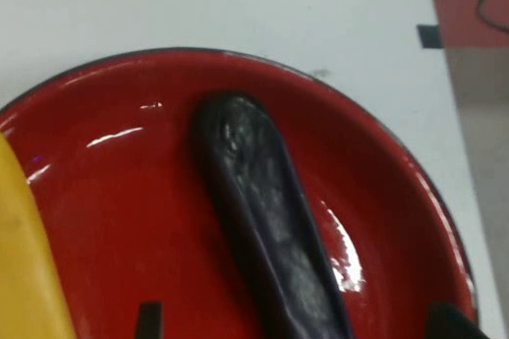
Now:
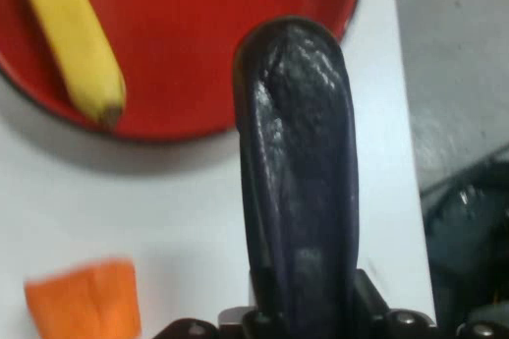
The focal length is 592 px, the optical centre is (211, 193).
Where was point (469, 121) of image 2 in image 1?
[508, 306]
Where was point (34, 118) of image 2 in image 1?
out of view
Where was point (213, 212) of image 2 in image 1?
out of view
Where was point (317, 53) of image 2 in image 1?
moved
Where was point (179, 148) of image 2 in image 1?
out of view
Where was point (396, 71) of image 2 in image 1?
out of view
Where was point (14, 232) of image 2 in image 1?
out of view
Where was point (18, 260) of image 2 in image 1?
out of view
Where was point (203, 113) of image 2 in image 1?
out of view
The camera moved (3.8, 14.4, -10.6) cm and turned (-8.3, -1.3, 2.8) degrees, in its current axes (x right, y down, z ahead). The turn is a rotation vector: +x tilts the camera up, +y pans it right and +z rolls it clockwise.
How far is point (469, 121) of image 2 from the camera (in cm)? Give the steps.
In image 1: (508, 306)
Lens distortion: small
Without the rotation = (508, 306) rotated by (8.3, 1.3, -2.8) degrees = (523, 205)
Parallax in y = 205 - 121 = 84 px
Pixels from centre = 205 - 193 = 12 px
Depth = (focal length * move down - pixels from centre * move ahead) / parallax = (592 * 14.4 - 12 * (-10.6)) / 84 = (8524.8 - (-127.2)) / 84 = 8652 / 84 = 103.0 cm
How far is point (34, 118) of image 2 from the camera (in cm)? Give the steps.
In image 1: out of view, so can't triangulate
Estimated depth ≈ 37.6 cm
